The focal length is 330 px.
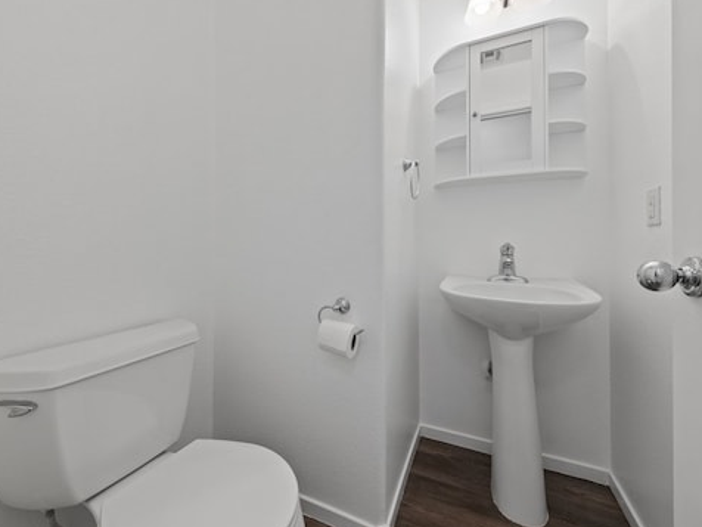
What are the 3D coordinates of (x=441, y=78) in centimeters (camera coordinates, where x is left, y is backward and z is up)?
(-43, -154, 89)

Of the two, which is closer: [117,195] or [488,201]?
[117,195]

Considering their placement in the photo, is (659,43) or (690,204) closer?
(690,204)

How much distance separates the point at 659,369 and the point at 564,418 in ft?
1.79

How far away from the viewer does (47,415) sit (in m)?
0.68

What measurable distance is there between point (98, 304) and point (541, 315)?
4.38ft

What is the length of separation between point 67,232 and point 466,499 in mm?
1587

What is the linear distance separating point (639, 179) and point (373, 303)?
99 cm

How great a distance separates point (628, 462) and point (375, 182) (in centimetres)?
133

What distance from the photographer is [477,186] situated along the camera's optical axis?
59.7 inches

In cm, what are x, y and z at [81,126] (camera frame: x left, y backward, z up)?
(74, -86, 38)

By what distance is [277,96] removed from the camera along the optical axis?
3.81 feet

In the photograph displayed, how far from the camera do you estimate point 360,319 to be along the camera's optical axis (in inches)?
42.8

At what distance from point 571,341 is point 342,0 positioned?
1582 millimetres

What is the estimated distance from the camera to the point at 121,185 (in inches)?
38.0

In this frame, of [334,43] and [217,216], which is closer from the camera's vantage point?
[334,43]

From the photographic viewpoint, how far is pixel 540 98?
131 cm

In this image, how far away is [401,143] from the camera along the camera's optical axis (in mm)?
1296

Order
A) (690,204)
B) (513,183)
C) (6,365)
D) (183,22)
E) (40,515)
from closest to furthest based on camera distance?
1. (690,204)
2. (6,365)
3. (40,515)
4. (183,22)
5. (513,183)

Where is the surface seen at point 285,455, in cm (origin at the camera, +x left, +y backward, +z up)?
(24, -124, -70)

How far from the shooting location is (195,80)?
46.9 inches

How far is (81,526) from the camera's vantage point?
93cm

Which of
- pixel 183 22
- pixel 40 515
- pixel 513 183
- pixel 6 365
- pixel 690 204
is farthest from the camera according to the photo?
pixel 513 183
